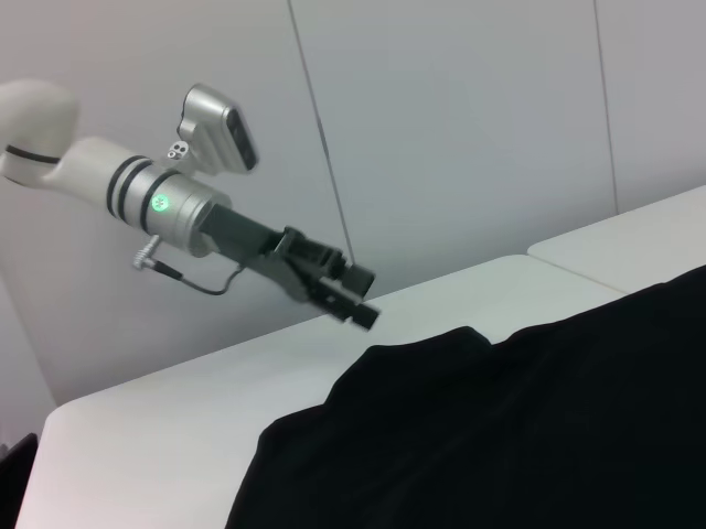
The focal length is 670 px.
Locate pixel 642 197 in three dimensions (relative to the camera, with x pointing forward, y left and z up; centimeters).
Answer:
(97.1, -40.8, 9.9)

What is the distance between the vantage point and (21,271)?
2.618ft

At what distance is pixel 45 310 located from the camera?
817 millimetres

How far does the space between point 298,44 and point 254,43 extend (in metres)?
0.053

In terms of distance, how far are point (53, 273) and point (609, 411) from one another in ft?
2.107

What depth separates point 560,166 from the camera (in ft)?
3.044

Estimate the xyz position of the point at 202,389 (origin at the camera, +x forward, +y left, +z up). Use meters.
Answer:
(0.699, 0.164, -0.128)

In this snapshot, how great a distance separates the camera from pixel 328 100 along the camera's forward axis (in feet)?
2.741

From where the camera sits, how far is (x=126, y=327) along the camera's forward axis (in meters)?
0.849

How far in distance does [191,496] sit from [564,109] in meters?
0.680

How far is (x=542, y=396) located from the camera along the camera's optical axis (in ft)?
1.718

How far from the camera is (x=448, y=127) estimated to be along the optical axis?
87.7cm

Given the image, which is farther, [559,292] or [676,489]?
[559,292]

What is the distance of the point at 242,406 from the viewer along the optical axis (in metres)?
0.642

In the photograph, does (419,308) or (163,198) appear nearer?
(163,198)

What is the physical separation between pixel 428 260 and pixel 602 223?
0.765 ft

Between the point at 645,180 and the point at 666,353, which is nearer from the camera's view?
the point at 666,353
